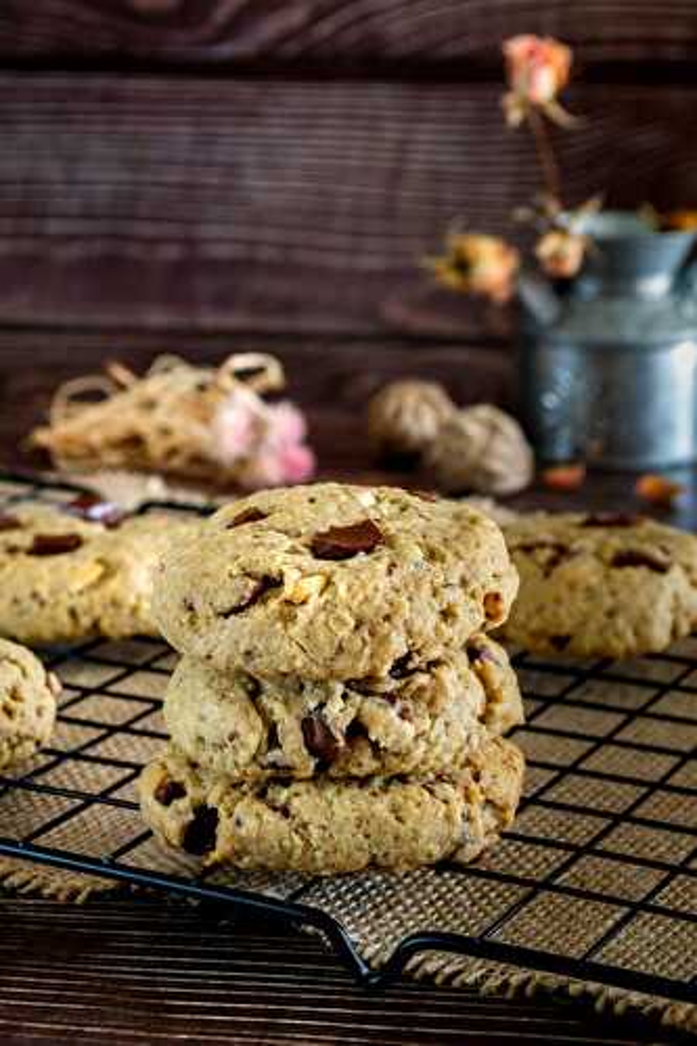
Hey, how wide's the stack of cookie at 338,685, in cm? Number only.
7.8

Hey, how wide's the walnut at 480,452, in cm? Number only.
3.3

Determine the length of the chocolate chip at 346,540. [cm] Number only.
1.4

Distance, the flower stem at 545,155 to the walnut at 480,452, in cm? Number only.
15.9

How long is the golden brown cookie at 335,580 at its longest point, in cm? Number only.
7.2

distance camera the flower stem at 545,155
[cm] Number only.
103.1

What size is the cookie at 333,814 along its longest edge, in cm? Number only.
7.5

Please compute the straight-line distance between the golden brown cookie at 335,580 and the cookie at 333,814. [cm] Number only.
4.8

